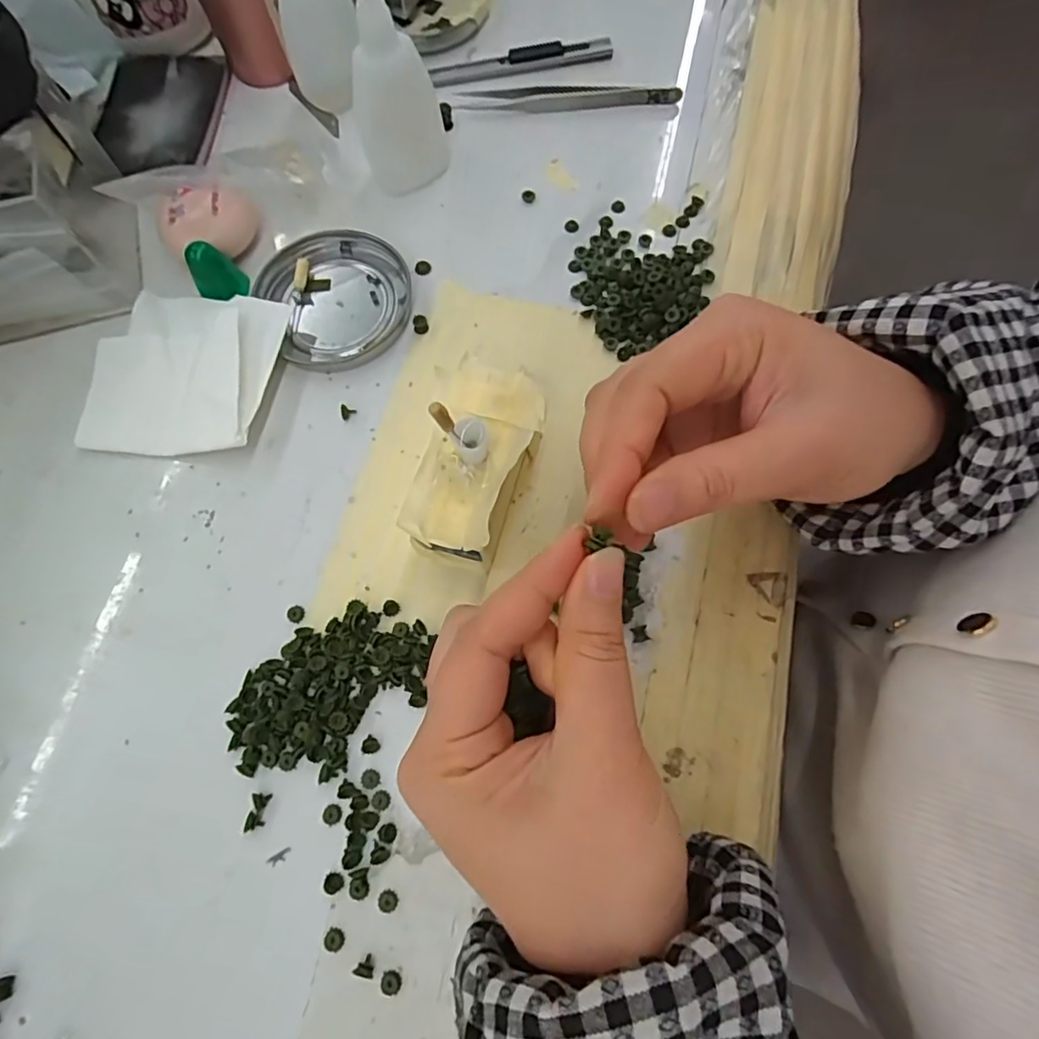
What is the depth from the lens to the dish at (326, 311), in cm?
29.7
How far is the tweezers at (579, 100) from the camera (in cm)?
33.3
